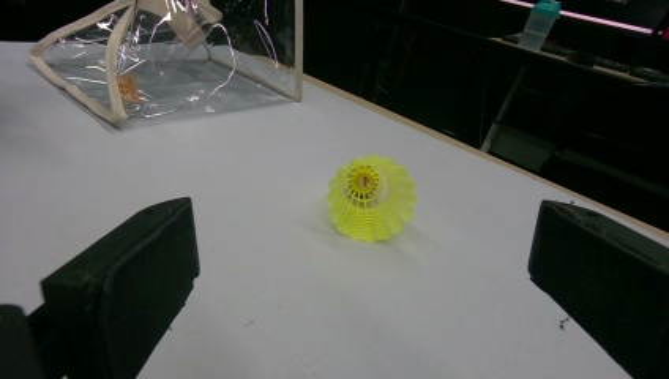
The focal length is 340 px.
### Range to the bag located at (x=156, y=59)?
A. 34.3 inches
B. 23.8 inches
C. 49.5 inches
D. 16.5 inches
D.

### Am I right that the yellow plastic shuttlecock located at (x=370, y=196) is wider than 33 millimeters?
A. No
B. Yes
B.

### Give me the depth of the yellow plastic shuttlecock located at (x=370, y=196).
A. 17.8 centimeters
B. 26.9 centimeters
B.

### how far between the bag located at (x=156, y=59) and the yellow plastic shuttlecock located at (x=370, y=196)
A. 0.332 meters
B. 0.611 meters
A.

